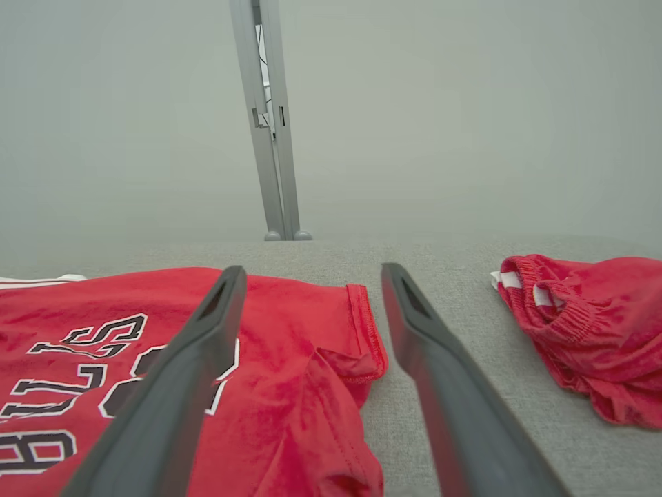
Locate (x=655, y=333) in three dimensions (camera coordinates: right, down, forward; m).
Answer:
(0.206, 0.054, 0.227)

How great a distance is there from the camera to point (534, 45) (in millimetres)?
568

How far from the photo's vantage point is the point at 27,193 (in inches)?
30.09

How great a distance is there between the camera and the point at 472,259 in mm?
391

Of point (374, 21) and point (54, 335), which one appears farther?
point (374, 21)

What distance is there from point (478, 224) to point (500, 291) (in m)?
0.441

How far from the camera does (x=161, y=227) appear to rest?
2.575 feet

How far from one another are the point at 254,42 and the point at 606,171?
68.4cm

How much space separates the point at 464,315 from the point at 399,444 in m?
0.135

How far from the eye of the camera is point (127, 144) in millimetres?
691

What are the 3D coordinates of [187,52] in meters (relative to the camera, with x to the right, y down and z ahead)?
(-0.263, -0.361, 0.600)

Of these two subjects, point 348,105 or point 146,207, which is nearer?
point 348,105

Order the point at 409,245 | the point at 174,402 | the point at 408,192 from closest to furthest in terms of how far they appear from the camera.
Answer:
the point at 174,402 → the point at 409,245 → the point at 408,192

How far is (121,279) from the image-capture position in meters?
0.305

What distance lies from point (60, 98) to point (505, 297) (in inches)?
34.14

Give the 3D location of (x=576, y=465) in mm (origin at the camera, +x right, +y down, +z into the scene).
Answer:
(136, 120, 195)

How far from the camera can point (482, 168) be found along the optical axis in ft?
2.204

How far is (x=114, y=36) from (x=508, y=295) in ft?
2.504

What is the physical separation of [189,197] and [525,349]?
689mm

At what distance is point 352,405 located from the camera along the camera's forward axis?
171mm

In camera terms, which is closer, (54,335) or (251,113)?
(54,335)

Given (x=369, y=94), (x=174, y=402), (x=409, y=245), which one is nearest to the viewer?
(x=174, y=402)

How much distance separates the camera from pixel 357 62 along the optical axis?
0.594 metres
